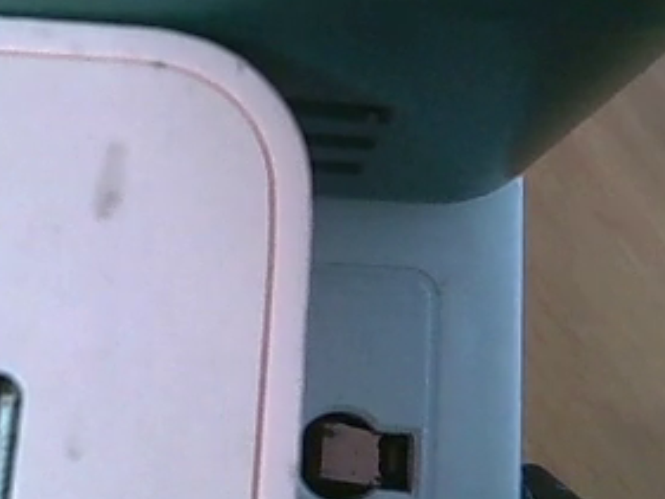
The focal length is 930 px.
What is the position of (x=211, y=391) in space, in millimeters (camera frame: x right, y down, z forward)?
(-6, 7, 49)

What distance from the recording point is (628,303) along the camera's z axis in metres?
0.117

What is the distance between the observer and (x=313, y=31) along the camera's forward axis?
0.176 feet

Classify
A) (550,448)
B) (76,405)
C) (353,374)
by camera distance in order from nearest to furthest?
(76,405) < (353,374) < (550,448)

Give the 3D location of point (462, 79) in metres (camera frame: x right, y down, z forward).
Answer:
(0.008, -0.011, 0.060)

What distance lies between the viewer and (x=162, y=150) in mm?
51

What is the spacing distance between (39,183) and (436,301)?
4.6 centimetres

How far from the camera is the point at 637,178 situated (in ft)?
0.394

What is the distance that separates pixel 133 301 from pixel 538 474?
5.3 centimetres

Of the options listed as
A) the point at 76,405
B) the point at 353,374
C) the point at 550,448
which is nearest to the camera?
the point at 76,405

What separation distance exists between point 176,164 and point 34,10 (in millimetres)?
13

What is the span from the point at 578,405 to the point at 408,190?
0.142ft

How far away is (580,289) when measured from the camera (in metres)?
0.117

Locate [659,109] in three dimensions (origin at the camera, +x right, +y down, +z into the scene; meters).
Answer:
(0.041, -0.018, 0.122)

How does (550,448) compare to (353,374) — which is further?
(550,448)

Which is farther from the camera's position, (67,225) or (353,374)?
(353,374)

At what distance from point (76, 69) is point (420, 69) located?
0.069ft

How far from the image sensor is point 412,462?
0.085m

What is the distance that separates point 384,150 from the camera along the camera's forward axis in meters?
0.074

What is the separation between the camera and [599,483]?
113 mm

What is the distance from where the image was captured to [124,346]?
0.160 ft

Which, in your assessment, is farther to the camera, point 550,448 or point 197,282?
point 550,448
